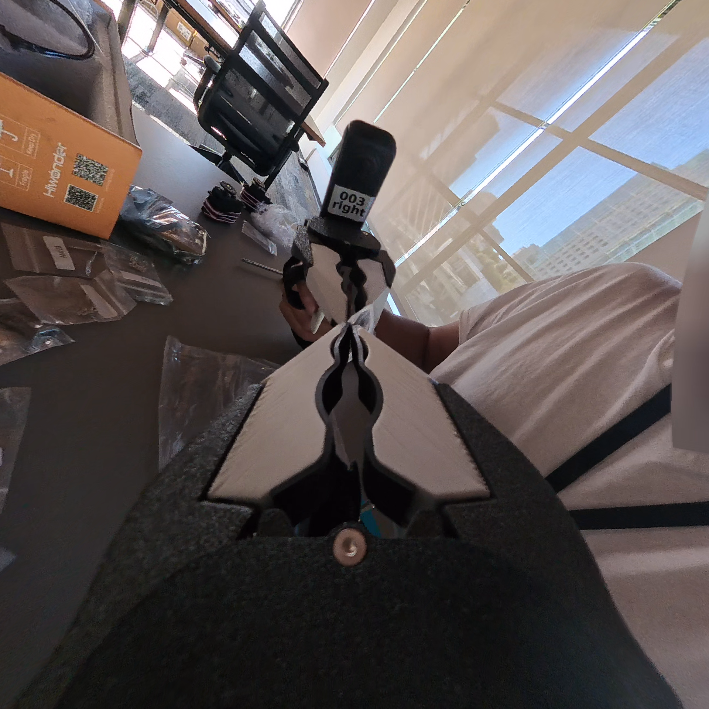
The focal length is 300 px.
Input: The surface at 457,164 and the surface at 454,14: distance?
Output: 2.04 m
Input: The surface at 629,68 and the surface at 4,170: distance?
Output: 3.06 m
Input: The surface at 105,414 and the surface at 420,199: distance?
Output: 3.35 m
Input: Please tell me the depth of the surface at 454,14 as seen from the camera.
Output: 3.26 m
Input: Next: the surface at 236,177 or the surface at 420,199, which is closer to the camera?
Output: the surface at 236,177
Input: Would you say the surface at 105,414 lies more than 0.38 m from where the camera is?
Output: no
Input: What's the range from the camera to the surface at 4,170?
Output: 0.19 m
Input: Camera distance of the surface at 629,68?
Output: 1.86 m
